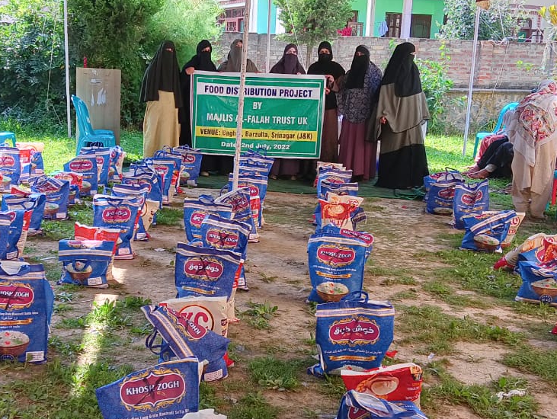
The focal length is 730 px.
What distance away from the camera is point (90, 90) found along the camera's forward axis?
10590mm

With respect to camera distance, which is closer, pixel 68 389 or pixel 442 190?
pixel 68 389

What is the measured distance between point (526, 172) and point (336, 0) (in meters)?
10.1

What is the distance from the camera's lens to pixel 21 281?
3553mm

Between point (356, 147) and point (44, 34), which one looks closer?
point (356, 147)

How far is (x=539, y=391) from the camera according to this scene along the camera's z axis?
394 cm

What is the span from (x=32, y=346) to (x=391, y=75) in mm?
7156

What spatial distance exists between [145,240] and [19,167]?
2.03m

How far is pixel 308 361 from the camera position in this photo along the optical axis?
4.07m

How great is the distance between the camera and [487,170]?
10.6m

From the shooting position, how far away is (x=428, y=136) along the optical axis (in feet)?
52.6

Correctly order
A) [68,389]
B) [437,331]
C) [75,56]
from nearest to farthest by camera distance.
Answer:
1. [68,389]
2. [437,331]
3. [75,56]

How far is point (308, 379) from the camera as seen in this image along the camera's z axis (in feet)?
12.6

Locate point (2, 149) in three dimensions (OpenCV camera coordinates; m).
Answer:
(-2.91, -0.63, 7.47)

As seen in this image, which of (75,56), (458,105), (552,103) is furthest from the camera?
(458,105)

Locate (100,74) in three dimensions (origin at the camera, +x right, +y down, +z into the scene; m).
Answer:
(-2.62, -1.99, 10.54)

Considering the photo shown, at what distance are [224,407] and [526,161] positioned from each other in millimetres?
5860

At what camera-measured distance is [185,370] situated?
2760 millimetres

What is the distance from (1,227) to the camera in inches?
182

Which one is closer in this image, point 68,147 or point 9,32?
point 68,147

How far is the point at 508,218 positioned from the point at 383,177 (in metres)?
3.52

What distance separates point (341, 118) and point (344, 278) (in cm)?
595

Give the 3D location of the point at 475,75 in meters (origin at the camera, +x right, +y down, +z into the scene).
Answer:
(4.53, -3.09, 17.29)
